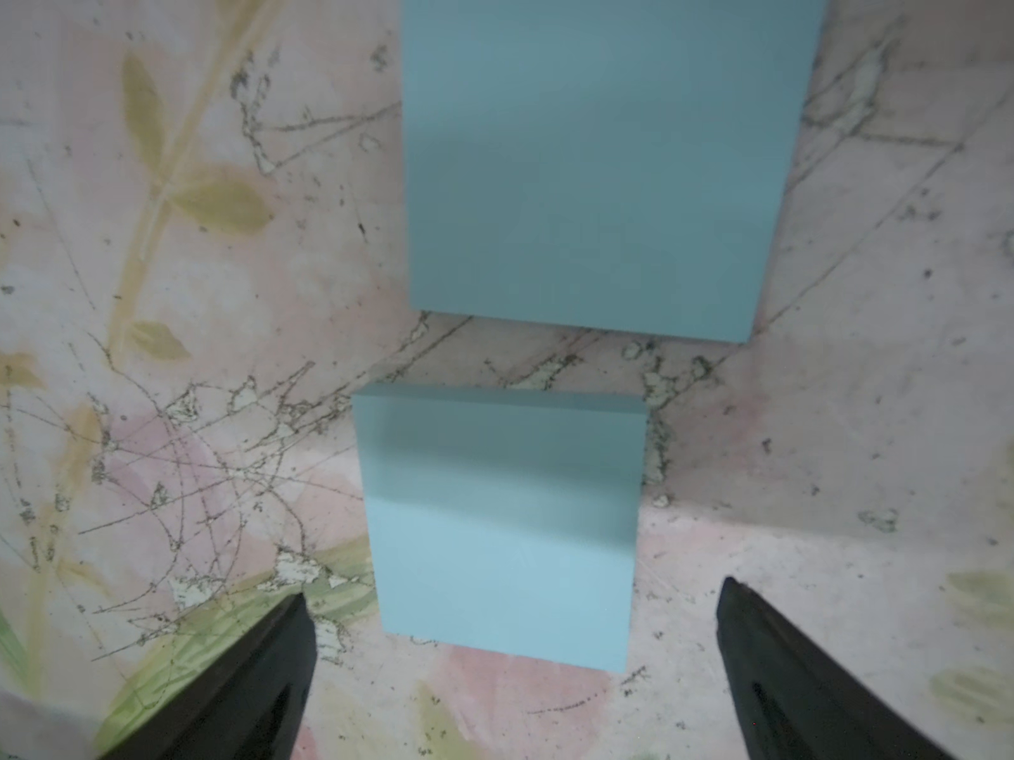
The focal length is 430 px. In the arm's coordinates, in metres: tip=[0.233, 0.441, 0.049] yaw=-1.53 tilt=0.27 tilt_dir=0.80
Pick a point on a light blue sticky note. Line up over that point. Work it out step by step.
Light blue sticky note: pixel (500, 476)
Going straight down, the gripper lands at: (531, 546)
Offset right in the picture ≈ -0.008 m
Offset up in the picture ≈ 0.019 m
Picture right, in the arm's axes = (cos(yaw), sin(yaw)) = (cos(-1.53), sin(-1.53)) = (0.041, -0.999)
Picture up, in the arm's axes = (-sin(yaw), cos(yaw)) = (0.999, 0.041)
Move = offset right · picture right + offset up · picture up = -0.008 · (0.041, -0.999) + 0.019 · (0.999, 0.041) = (0.019, 0.009) m
Goal = tip + move = (0.233, 0.441) + (0.019, 0.009) = (0.252, 0.450) m
Distance to move = √(0.019² + 0.009²) = 0.021 m
Lined up to begin with (within 0.02 m)? 0.021 ≥ 0.02, so no
